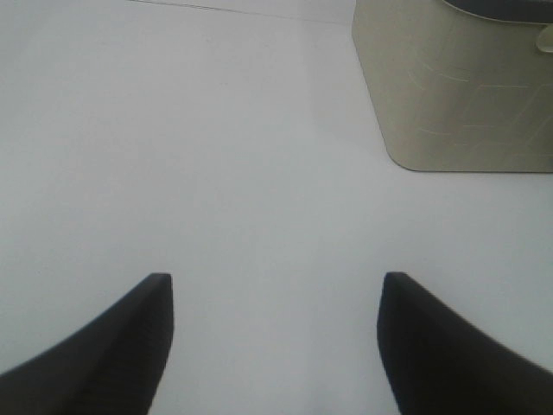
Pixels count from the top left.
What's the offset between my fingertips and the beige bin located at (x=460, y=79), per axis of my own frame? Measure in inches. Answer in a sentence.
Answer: Using the gripper's own axes, the move from the fingertips to the beige bin is 6.3 inches to the right, 1.2 inches up and 10.7 inches forward.
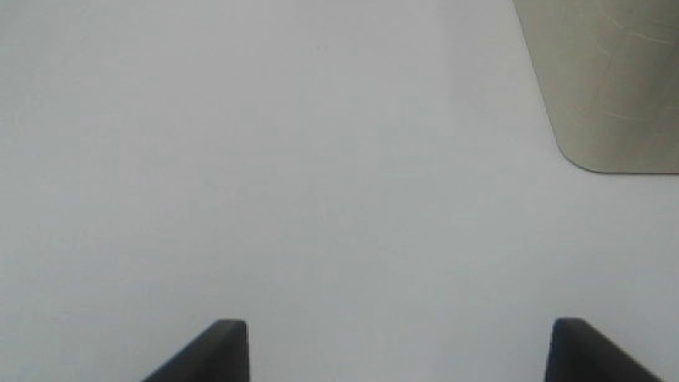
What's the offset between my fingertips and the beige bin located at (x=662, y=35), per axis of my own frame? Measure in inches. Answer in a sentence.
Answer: Using the gripper's own axes, the move from the fingertips to the beige bin is 6.2 inches to the right, 1.3 inches up and 10.6 inches forward.
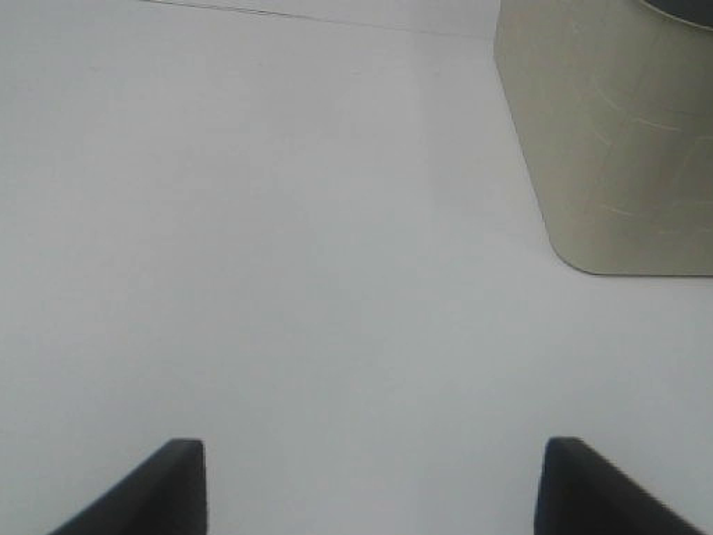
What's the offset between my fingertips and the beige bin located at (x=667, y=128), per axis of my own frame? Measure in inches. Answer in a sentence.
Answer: Using the gripper's own axes, the move from the fingertips to the beige bin is 6.3 inches to the right, 1.2 inches up and 10.7 inches forward.
